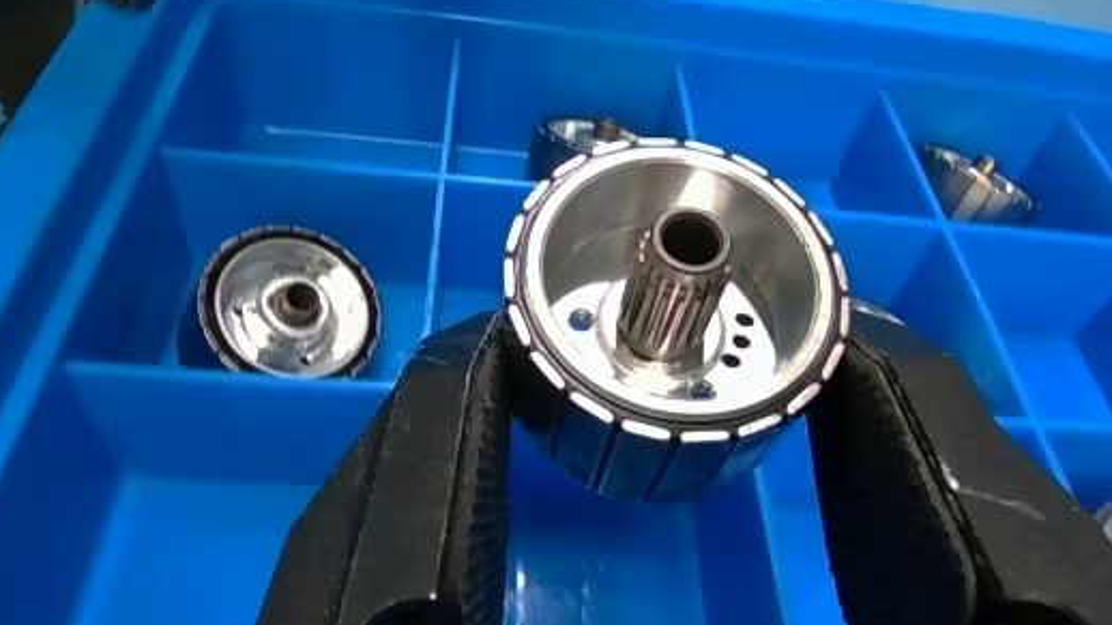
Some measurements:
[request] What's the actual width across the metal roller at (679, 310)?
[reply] About 0.034 m, judging by the image.
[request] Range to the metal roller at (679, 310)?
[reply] Approximately 0.083 m.
